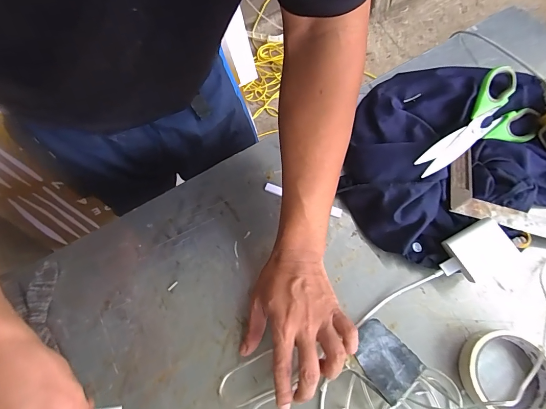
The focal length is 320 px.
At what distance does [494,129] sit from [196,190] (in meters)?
0.408

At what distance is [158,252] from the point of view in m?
0.424

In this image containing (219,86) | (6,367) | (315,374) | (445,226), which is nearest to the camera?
(6,367)

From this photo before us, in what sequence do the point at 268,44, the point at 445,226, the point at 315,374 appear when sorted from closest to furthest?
the point at 315,374
the point at 445,226
the point at 268,44

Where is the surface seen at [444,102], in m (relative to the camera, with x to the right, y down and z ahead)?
(0.235, -0.141, 0.449)

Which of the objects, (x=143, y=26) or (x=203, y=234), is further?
(x=203, y=234)

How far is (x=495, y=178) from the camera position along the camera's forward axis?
16.20 inches

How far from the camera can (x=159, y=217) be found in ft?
1.448

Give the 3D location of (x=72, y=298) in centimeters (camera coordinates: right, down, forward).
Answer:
(-25.5, 12.0, 40.8)

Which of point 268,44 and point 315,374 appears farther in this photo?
point 268,44

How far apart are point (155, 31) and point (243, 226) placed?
0.246 metres

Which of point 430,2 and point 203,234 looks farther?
point 430,2

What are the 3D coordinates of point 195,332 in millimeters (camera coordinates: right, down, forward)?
(-94, 154, 388)

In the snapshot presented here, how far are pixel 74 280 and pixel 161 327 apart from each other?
135 millimetres

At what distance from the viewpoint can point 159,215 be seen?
0.443 m

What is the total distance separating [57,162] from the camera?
526 millimetres

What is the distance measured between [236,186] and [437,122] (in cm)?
28.7

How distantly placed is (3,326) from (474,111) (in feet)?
1.792

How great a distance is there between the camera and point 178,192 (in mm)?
454

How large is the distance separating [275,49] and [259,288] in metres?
1.454

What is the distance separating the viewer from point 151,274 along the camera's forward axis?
1.359ft

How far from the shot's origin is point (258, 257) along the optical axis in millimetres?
417

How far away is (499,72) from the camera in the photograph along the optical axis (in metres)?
0.457
